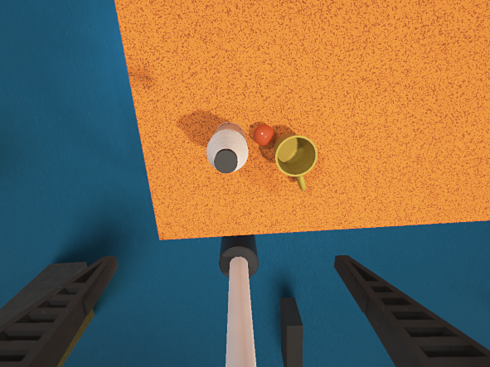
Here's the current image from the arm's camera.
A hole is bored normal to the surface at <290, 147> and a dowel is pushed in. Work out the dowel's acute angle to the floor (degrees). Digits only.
90
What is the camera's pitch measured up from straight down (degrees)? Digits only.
19
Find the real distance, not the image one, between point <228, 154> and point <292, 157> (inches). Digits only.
9.1
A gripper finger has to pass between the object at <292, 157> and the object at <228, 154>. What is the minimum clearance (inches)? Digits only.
2.1
